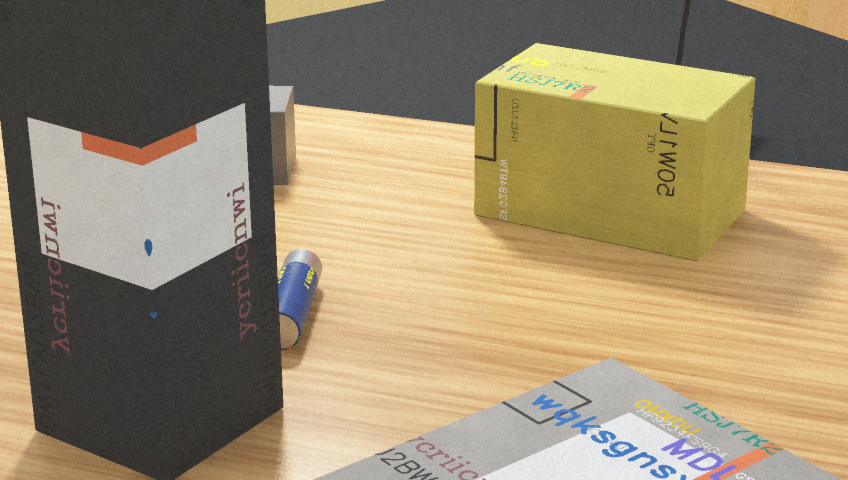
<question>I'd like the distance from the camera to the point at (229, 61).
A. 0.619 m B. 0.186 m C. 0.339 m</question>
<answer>A</answer>
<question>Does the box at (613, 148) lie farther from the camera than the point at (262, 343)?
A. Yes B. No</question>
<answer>A</answer>
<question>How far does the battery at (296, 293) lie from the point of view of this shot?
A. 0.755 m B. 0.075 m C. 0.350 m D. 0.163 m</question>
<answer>A</answer>
